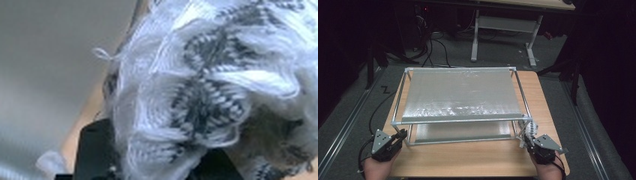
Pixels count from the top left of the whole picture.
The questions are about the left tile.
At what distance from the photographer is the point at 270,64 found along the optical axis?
0.263 feet

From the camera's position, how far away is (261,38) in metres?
0.08

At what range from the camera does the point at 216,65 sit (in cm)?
7.8

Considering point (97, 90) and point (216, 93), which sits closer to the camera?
point (216, 93)

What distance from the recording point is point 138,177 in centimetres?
8.2

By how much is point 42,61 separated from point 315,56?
19.4 centimetres

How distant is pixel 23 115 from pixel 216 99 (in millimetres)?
161

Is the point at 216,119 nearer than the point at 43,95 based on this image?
Yes

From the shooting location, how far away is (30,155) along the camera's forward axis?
0.649ft

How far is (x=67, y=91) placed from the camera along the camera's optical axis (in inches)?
9.28

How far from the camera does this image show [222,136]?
0.08m

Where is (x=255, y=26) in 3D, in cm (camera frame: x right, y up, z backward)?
(1.8, 1.2, -8.1)

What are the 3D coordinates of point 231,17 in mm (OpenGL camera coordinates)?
(13, 13, -81)

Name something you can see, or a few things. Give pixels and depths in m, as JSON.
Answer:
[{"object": "bunched white-and-grey woven cloth", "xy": [235, 49], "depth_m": 0.079}]

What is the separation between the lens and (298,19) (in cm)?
8.3

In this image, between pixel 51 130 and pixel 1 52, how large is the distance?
67 millimetres
